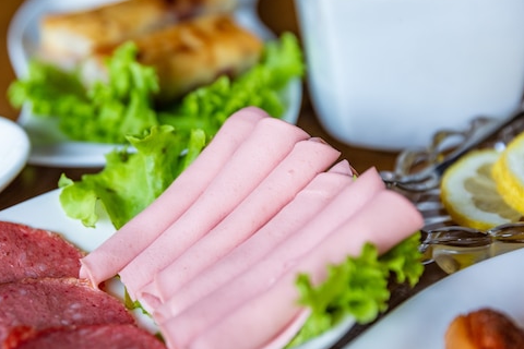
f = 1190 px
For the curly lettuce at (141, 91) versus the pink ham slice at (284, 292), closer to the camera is the pink ham slice.
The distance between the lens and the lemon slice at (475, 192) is 49.8cm.
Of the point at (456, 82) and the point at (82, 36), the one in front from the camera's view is the point at (456, 82).
